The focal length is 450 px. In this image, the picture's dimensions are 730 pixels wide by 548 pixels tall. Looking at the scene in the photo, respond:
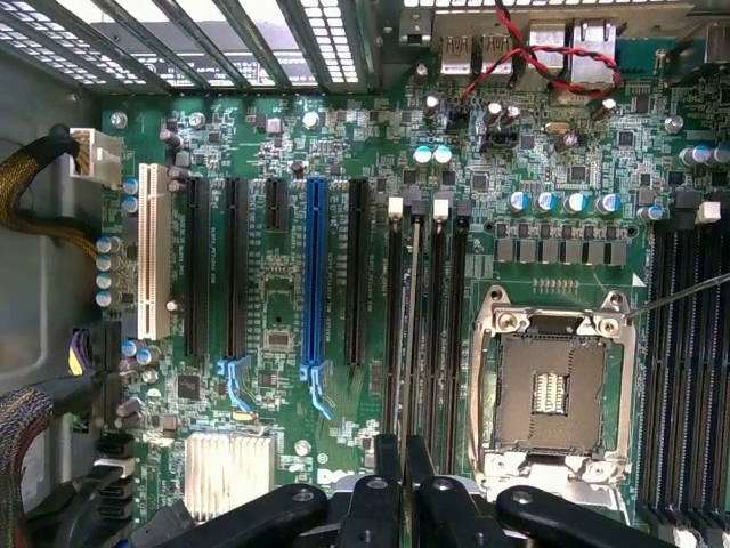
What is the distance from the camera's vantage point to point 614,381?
0.215 meters

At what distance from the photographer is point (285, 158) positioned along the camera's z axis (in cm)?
22.5

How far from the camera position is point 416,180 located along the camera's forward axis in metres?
0.220

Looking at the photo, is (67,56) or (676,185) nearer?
(67,56)

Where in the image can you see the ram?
[407,343]

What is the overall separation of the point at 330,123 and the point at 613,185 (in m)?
0.139

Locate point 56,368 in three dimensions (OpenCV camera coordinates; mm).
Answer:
(-149, 43, 215)

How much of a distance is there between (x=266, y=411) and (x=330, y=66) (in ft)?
0.553

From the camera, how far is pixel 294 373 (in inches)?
9.05

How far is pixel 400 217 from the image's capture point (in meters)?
0.206

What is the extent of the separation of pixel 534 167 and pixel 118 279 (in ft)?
0.714

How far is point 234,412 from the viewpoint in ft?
0.761

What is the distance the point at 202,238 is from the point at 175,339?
0.184 ft

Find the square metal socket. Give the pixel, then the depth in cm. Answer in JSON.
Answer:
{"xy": [553, 388], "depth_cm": 21.8}

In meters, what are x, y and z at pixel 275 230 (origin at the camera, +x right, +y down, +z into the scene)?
(-0.043, -0.024, 0.220)

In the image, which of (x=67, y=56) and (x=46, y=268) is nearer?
(x=67, y=56)

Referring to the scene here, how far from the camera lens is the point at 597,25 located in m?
0.180

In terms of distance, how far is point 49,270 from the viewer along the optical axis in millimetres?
210
